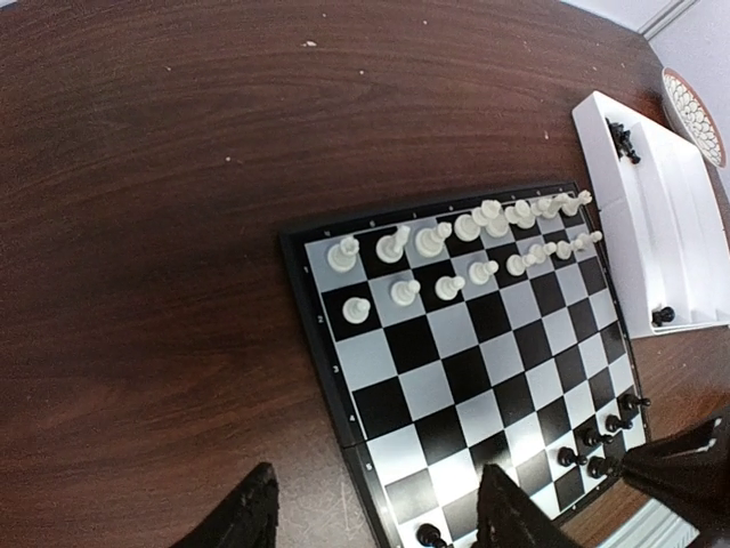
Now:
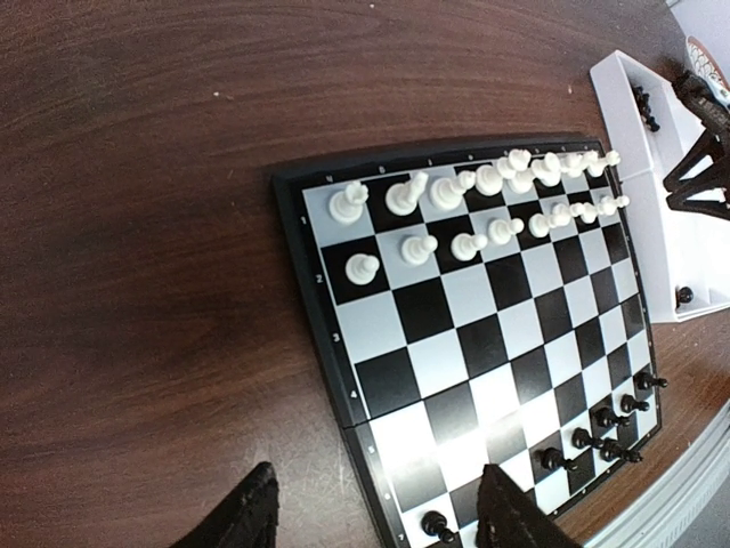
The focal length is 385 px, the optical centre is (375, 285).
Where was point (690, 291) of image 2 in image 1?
[672, 311]
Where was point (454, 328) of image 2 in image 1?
[440, 359]
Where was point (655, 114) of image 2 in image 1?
[635, 147]
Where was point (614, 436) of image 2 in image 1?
[601, 454]
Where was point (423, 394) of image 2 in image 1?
[414, 417]
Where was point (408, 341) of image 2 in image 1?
[399, 372]
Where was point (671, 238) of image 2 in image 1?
[650, 264]
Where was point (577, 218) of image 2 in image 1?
[553, 256]
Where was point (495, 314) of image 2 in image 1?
[477, 346]
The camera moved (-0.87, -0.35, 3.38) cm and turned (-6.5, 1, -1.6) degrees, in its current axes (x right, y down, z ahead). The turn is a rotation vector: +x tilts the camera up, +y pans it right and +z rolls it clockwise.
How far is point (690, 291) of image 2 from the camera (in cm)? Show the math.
Match in image 1: (672, 311)
Lens distortion: too large to triangulate
Depth ≈ 31.0 cm
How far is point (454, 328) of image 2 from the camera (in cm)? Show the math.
Match in image 1: (440, 359)
Lens distortion: small
Corrected for the turn = (440, 359) rotated by (6.5, -1, 1.6) degrees = (431, 316)
Disparity in x = 431 - 454 = -23 px
Pixels from centre = 431 - 375 = 56 px
Depth = (focal length × move right - pixels from centre × move ahead) / disparity = (385 × (-0.87) - 56 × 3.38) / (-23) = (-334.95 - 189.28) / (-23) = -524.23 / (-23) = 22.8 cm
